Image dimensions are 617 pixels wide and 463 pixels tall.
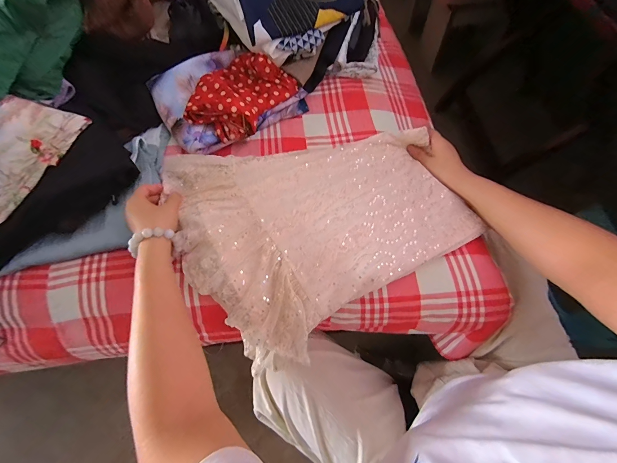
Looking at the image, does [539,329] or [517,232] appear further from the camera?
[539,329]

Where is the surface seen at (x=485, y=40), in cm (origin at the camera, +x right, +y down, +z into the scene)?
(67.1, -72.3, 109.5)

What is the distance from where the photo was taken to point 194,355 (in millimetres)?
341

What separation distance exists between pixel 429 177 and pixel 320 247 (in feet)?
0.765

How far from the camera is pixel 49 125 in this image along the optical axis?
0.455m

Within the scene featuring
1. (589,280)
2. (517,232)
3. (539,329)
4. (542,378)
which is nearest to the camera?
(542,378)

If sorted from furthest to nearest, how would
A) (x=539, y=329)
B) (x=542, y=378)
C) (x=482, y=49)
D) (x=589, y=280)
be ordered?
(x=482, y=49), (x=539, y=329), (x=589, y=280), (x=542, y=378)

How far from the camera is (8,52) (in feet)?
1.473

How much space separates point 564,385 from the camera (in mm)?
254

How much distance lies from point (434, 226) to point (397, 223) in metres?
0.062

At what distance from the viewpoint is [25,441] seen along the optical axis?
0.801 metres

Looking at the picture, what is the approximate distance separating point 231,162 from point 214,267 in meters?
0.174

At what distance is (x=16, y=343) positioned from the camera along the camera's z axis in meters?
0.452

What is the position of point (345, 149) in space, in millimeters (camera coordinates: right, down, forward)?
(63, -139, 491)

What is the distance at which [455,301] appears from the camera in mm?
422

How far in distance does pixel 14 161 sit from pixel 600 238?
80.9 centimetres

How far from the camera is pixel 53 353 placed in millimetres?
465

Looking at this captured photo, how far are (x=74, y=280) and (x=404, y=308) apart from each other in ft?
1.636

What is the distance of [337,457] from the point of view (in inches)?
17.00

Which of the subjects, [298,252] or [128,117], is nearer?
[298,252]

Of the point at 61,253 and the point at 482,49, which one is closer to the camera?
the point at 61,253

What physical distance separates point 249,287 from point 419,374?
0.343m

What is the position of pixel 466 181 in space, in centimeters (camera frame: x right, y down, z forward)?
(25.8, -8.2, 47.2)
